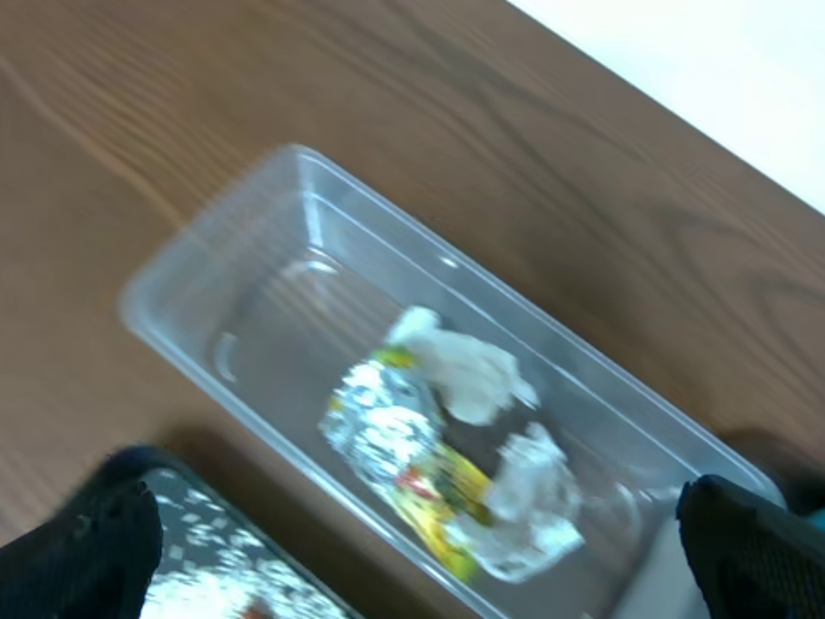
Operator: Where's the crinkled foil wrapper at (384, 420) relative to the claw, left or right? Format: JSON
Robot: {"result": "left"}
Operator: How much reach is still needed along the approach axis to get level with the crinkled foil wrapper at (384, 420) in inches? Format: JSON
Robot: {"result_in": 7.2}
